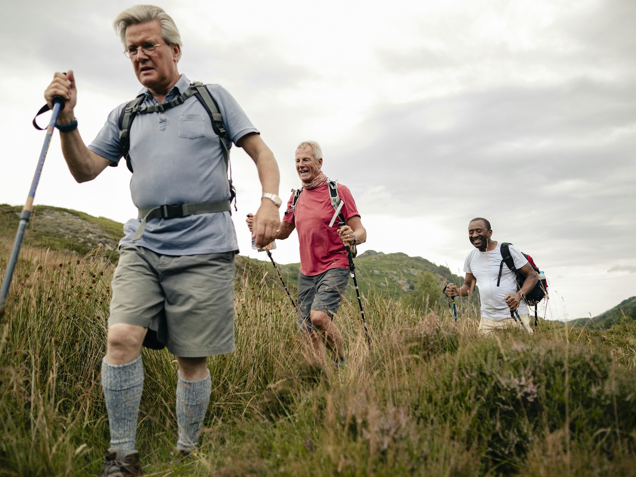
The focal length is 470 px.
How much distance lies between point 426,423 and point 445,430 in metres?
0.29

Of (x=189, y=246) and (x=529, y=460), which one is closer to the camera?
(x=529, y=460)

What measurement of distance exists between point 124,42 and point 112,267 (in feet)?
10.4

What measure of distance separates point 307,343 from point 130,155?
8.58ft

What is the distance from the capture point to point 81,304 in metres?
3.97

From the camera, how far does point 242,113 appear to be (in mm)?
2993

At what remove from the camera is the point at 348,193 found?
210 inches

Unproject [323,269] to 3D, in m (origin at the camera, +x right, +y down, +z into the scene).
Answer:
(0.06, 0.34, 5.03)

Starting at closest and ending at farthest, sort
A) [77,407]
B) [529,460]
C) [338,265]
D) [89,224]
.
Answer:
[529,460] < [77,407] < [338,265] < [89,224]

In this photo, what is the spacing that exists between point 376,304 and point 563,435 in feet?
16.5

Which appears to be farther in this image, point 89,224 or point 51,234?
point 89,224

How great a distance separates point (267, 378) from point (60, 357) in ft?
5.67

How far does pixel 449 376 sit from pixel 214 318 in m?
1.48

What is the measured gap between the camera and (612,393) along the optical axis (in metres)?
2.53

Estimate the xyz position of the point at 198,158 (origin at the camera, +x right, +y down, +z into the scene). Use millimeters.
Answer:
(-728, -486, 2811)

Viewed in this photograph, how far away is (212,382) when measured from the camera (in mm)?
3937

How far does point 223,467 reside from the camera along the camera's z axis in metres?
2.29

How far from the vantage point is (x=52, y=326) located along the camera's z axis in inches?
140

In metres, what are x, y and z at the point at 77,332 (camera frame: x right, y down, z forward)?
(-1.99, 0.78, 3.82)

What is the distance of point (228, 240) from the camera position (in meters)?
2.85

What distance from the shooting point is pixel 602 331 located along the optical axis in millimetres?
10209

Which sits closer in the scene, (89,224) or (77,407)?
(77,407)

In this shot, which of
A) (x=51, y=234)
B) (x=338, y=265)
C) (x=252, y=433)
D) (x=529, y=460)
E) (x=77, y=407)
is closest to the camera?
(x=529, y=460)
